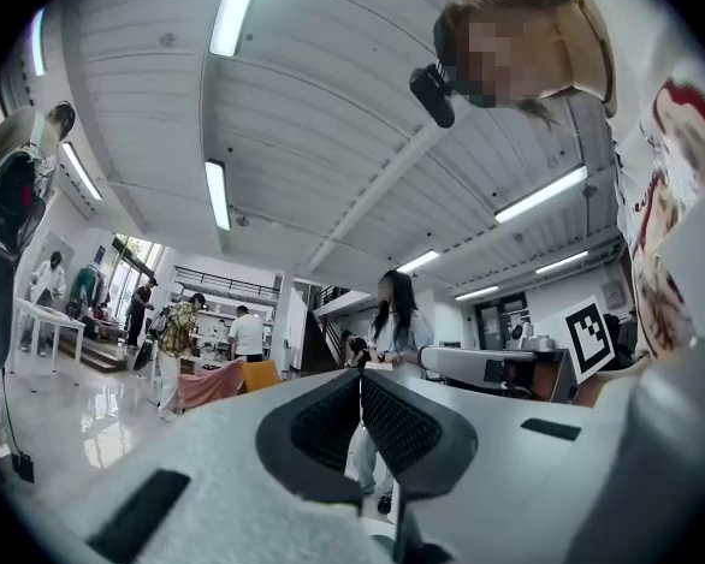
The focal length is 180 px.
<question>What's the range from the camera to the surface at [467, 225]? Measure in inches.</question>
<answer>100.9 in</answer>
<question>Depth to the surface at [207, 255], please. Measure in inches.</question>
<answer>137.2 in</answer>
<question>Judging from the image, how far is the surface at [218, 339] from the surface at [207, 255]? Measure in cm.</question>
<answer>196.6 cm</answer>
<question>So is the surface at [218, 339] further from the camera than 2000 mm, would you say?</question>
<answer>yes</answer>
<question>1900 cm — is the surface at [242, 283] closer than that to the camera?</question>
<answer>yes</answer>
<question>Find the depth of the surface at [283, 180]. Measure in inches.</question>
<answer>80.3 in</answer>
